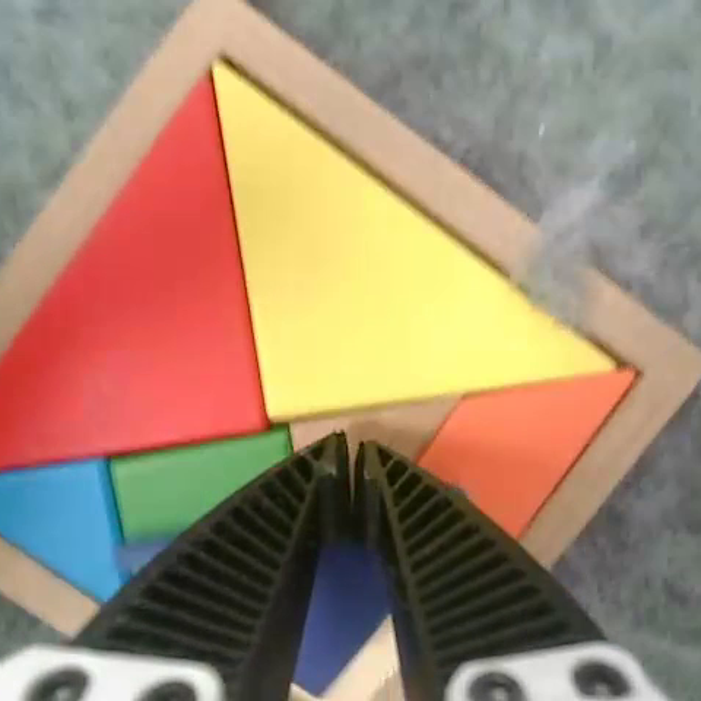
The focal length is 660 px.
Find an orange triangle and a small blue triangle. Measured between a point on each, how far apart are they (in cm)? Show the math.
Orange triangle: at (506, 446), depth ≈ 12.7 cm
Small blue triangle: at (54, 511), depth ≈ 12.6 cm
Gap across the image ≈ 8.7 cm
Depth gap = 12.7 - 12.6 = 0.1 cm
Distance = √(gap across the image² + depth gap²) = √(8.7² + 0.1²) = 8.7 cm
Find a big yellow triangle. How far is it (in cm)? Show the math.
Pixel: (376, 310)
Opposite edges: (267, 406), (418, 210)
Size in the image = √((418 - 267)² + (406 - 210)²) = 247 px
Real size ≈ 4.7 cm
Depth = focal length × real size / size in the image = 660 × 4.7 / 247 = 12.6 cm
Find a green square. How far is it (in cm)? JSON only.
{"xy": [168, 488], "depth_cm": 12.6}
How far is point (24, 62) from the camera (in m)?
0.13
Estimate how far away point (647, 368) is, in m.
0.13
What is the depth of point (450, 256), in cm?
12.5
